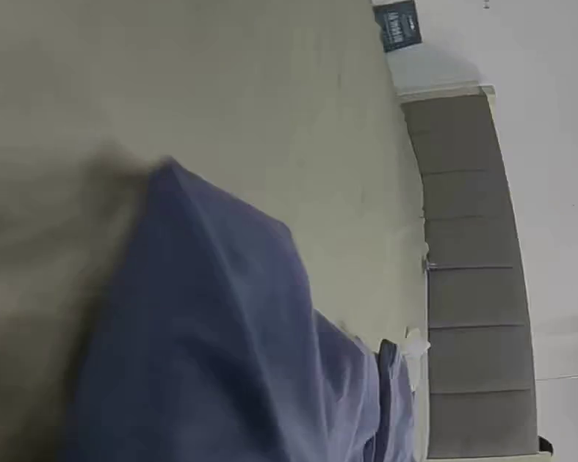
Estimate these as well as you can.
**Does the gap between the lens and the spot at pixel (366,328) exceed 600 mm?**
No.

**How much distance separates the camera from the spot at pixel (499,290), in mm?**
That's 972 mm.

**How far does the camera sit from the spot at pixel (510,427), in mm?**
Looks like 822 mm.

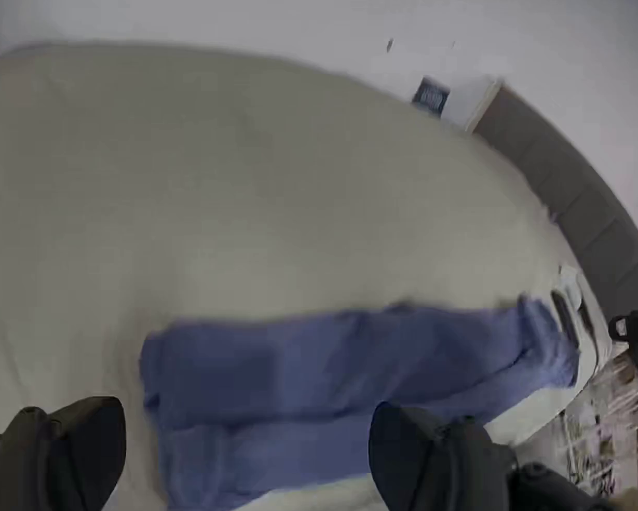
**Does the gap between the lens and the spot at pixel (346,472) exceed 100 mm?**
Yes.

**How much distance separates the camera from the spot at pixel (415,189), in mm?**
That's 537 mm.

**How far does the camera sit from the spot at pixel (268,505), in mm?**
Looks like 162 mm.

